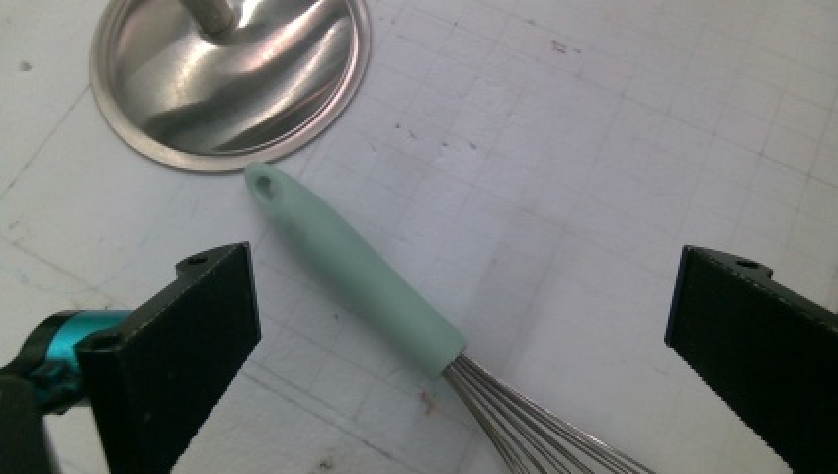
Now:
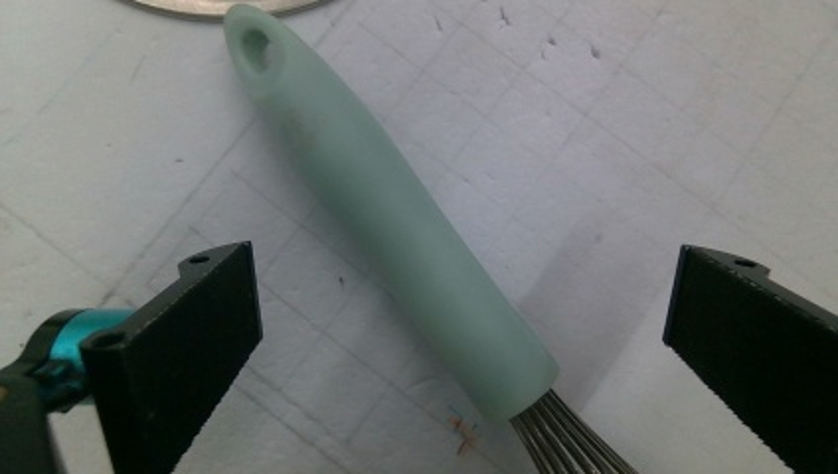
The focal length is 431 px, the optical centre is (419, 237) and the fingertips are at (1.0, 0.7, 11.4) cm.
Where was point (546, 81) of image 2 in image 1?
[444, 170]
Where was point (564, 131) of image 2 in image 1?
[461, 198]
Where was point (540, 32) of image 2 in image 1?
[436, 140]
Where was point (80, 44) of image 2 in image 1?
[159, 200]
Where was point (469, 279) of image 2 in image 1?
[408, 299]
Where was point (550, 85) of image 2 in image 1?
[447, 172]
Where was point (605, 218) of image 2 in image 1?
[497, 248]
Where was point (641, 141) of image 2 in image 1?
[511, 195]
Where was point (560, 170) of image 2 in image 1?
[462, 223]
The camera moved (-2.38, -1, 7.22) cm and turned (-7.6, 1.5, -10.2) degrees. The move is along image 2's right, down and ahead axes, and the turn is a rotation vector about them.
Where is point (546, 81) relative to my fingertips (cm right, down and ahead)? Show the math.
In image 1: (444, 170)
Lens distortion: small
Corrected for the turn = (444, 170) rotated by (7.6, -1.5, 10.2) degrees = (450, 115)
Shift in x = 450 - 546 = -96 px
Pixels from centre = 450 - 419 = 31 px
Depth = (focal length * move right - pixels from centre * move ahead) / shift = (431 * (-2.38) - 31 * 7.22) / (-96) = (-1025.78 - 223.82) / (-96) = -1249.6 / (-96) = 13.0 cm
Right of the camera = (x - centre x) * depth / focal length = (546 - 419) * 13.0 / 431 = 3.8 cm
Down from the camera = (y - centre y) * depth / focal length = (81 - 237) * 13.0 / 431 = -4.7 cm
From the fingertips = (right, down, depth) - fingertips = (3.8, -4.7, 13.0) - (1.0, 0.7, 11.4) = (2.8, -5.4, 1.6) cm
Between the fingers? no
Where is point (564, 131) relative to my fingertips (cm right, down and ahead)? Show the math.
In image 1: (461, 198)
Lens distortion: small
Corrected for the turn = (461, 198) rotated by (7.6, -1.5, 10.2) degrees = (462, 147)
Shift in x = 462 - 564 = -102 px
Pixels from centre = 462 - 419 = 43 px
Depth = (focal length * move right - pixels from centre * move ahead) / shift = (431 * (-2.38) - 43 * 7.22) / (-102) = (-1025.78 - 310.46) / (-102) = -1336.24 / (-102) = 13.1 cm
Right of the camera = (x - centre x) * depth / focal length = (564 - 419) * 13.1 / 431 = 4.4 cm
Down from the camera = (y - centre y) * depth / focal length = (131 - 237) * 13.1 / 431 = -3.2 cm
From the fingertips = (right, down, depth) - fingertips = (4.4, -3.2, 13.1) - (1.0, 0.7, 11.4) = (3.4, -3.9, 1.7) cm
Between the fingers? no
